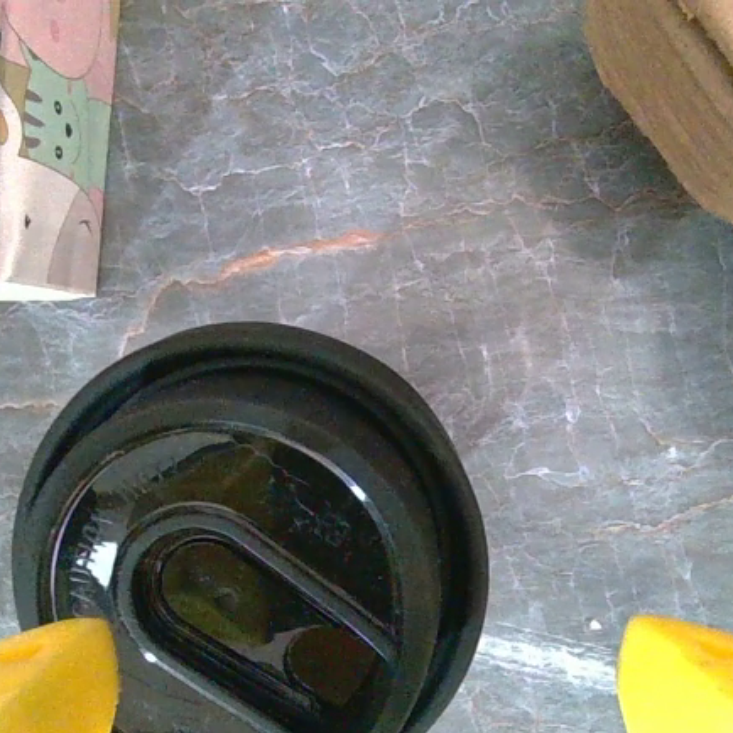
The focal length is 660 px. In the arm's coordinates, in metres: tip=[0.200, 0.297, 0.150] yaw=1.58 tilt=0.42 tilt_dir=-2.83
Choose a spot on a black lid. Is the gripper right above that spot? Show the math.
Black lid: pixel (249, 497)
Spot straight below the gripper: (372, 626)
Gap right in the picture ~ -0.019 m
Gap up in the picture ~ 0.019 m
Picture right, in the arm's axes = (cos(yaw), sin(yaw)) = (cos(1.58), sin(1.58)) = (-0.009, 1.000)
Picture up, in the arm's axes = (-sin(yaw), cos(yaw)) = (-1.000, -0.009)
Move = gap right * picture right + gap up * picture up = -0.019 * (-0.009, 1.000) + 0.019 * (-1.000, -0.009) = (-0.019, -0.019) m
Target = tip + move = (0.200, 0.297) + (-0.019, -0.019) = (0.181, 0.278) m
Length of the move = sqrt((-0.019)**2 + (-0.019)**2) = 0.027 m
Lined up (within 0.02 m)? 0.027 >= 0.02, so no
